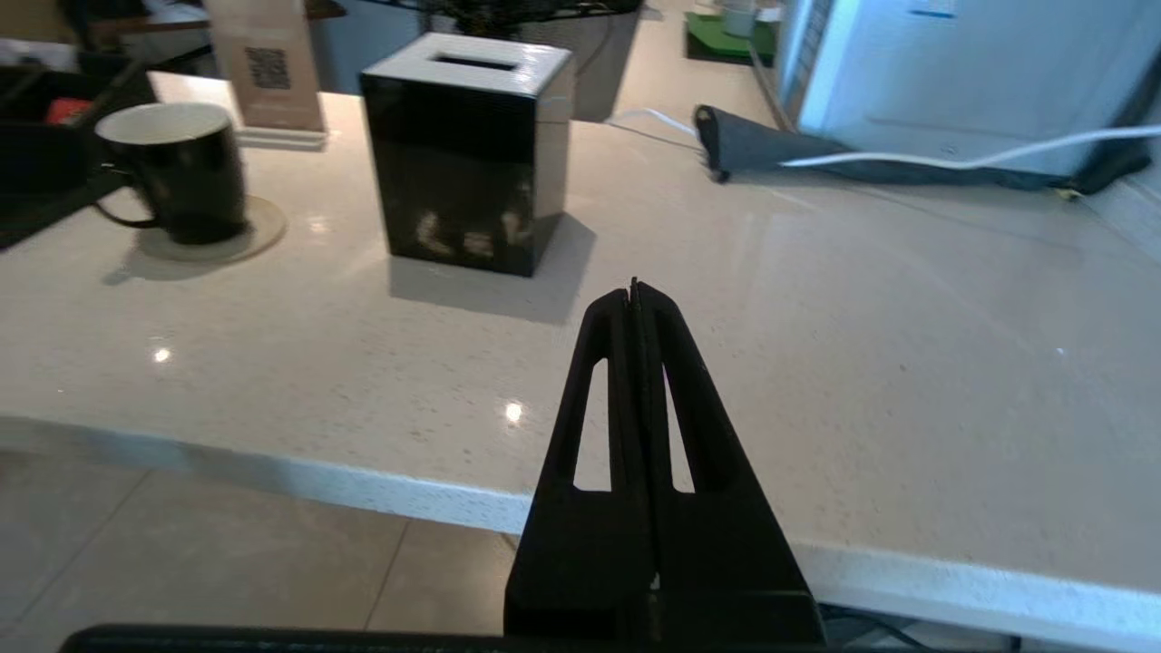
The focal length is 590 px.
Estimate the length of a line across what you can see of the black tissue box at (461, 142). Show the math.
Actual size: about 17.7 cm
Opposite edges: (451, 263), (471, 37)
Size in the image = sqrt((471 - 451)^2 + (263 - 37)^2) = 227 px
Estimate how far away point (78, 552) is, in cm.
107.9
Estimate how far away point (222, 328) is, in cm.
40.1
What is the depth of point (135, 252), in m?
0.47
